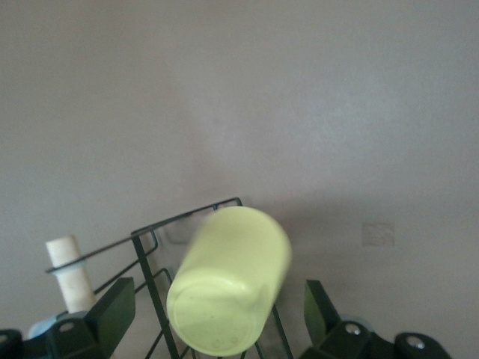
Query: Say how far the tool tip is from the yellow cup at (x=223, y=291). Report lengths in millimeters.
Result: About 16 mm straight-line.
